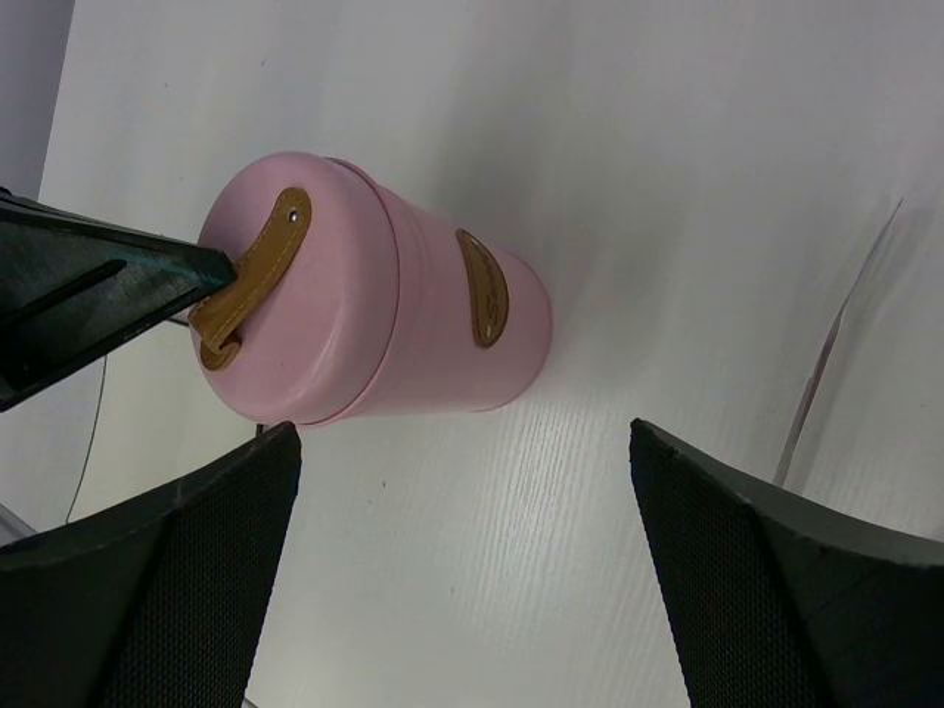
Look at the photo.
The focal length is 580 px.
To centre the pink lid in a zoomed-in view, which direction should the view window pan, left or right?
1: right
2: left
2: left
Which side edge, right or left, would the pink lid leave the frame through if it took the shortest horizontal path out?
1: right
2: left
2: left
